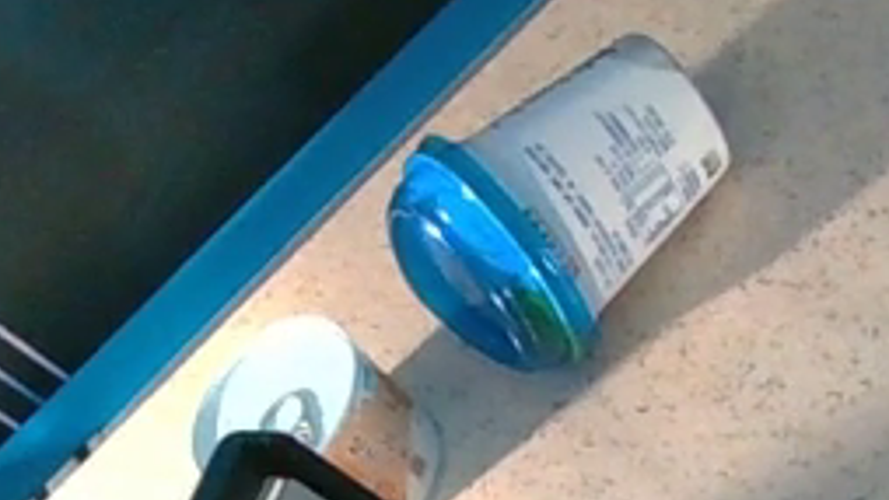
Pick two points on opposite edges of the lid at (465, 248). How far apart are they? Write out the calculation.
Physical size ≈ 8.8 cm
Edges: (403, 179), (567, 361)
Size in pixels = √((567 - 403)² + (361 - 179)²) = 245 px
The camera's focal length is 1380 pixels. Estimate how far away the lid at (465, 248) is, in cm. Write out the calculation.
Distance from the camera = focal length × physical size / size in pixels = 1380 × 8.8 / 245 = 49.6 cm
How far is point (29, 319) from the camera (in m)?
0.682
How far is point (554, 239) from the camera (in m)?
0.475
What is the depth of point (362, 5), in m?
0.683
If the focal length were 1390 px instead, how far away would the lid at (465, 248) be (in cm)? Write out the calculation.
Distance from the camera = focal length × physical size / size in pixels = 1390 × 8.8 / 245 = 49.9 cm
